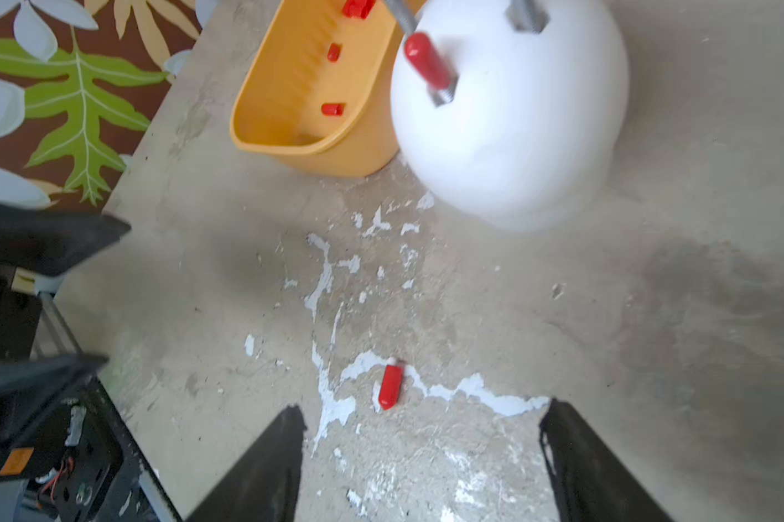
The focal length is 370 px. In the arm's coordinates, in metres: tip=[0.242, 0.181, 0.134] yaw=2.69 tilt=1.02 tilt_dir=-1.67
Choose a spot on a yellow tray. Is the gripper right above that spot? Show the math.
Yellow tray: at (279, 125)
Where the gripper would land: (541, 423)
Error right in the image ≈ -0.211 m
Error up in the image ≈ 0.236 m
Image right, in the arm's axes = (cos(yaw), sin(yaw)) = (cos(2.69), sin(2.69)) = (-0.900, 0.436)
Image up, in the arm's axes = (-sin(yaw), cos(yaw)) = (-0.436, -0.900)
Move = error right × image right + error up × image up = -0.211 × (-0.900, 0.436) + 0.236 × (-0.436, -0.900) = (0.087, -0.304) m
New position = tip + move = (0.242, 0.181) + (0.087, -0.304) = (0.329, -0.123) m
Distance to move = √(0.087² + (-0.304)²) = 0.316 m
Lined up (within 0.02 m)? 0.316 ≥ 0.02, so no
